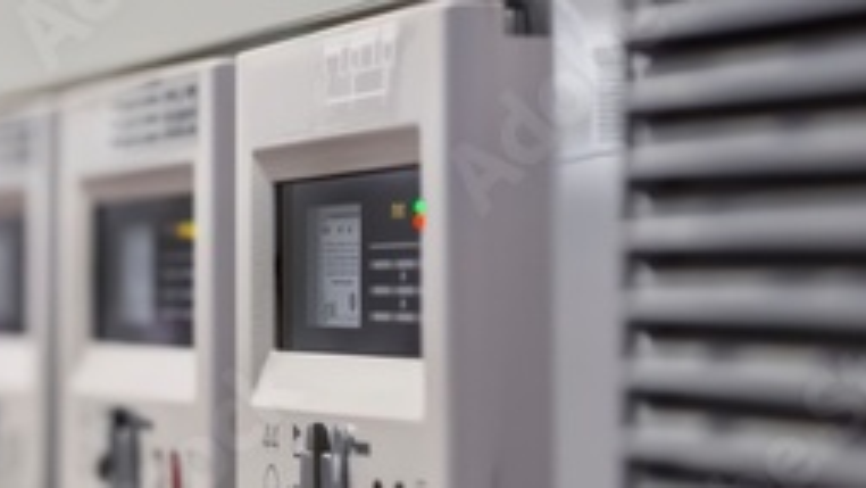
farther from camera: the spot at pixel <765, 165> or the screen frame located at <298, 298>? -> The screen frame located at <298, 298>
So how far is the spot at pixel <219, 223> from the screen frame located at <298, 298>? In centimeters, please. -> 8.1 centimeters
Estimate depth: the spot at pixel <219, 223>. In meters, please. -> 1.576 meters
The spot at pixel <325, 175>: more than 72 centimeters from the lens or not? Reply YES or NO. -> YES
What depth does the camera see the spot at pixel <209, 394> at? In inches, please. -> 62.1 inches
